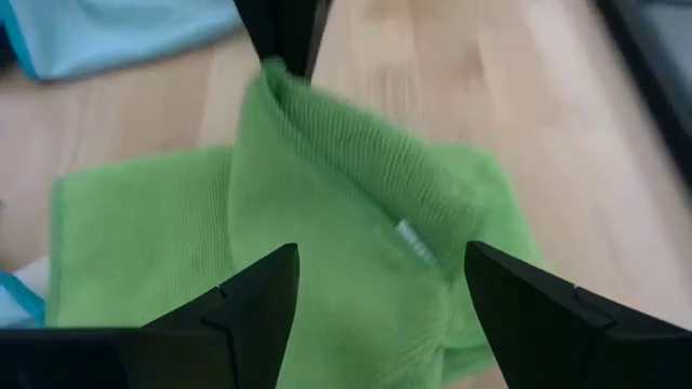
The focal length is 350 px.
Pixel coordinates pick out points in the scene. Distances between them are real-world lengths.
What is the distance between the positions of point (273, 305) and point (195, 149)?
0.13m

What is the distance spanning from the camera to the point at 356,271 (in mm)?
141

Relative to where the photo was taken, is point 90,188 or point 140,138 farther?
point 140,138

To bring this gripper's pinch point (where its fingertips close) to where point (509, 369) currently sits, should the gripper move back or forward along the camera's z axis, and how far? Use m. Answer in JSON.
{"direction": "back", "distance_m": 0.027}

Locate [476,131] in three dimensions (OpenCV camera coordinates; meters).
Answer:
(0.083, -0.042, 0.224)

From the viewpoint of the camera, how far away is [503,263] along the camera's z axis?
87 mm

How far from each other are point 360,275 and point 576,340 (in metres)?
0.09

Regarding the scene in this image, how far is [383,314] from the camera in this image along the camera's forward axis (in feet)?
0.44

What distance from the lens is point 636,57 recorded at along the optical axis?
257 mm

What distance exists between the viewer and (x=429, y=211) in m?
0.13

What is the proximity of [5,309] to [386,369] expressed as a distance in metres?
0.16

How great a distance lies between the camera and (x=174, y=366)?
0.04 meters

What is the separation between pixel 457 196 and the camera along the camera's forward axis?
126 millimetres

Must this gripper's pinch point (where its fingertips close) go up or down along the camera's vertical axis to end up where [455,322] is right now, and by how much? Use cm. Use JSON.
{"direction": "down", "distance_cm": 4.1}

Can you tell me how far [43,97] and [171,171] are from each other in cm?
10.9

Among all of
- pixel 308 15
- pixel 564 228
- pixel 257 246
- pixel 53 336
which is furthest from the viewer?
pixel 564 228

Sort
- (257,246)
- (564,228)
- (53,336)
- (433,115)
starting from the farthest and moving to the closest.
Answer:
(433,115) > (564,228) > (257,246) > (53,336)

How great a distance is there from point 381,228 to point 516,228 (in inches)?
3.60

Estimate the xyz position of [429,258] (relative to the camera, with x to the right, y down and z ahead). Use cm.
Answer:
(3.2, 2.4, 13.3)

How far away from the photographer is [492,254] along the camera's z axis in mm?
94

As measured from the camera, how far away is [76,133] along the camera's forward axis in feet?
0.64

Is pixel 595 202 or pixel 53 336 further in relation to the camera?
pixel 595 202

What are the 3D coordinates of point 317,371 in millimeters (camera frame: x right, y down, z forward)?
(-12, 71, 141)

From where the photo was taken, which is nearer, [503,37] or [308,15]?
[308,15]

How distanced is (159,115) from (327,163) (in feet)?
0.43

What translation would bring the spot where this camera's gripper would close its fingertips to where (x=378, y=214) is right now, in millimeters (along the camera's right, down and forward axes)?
(2, -11, 29)

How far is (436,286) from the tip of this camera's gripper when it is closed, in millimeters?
35
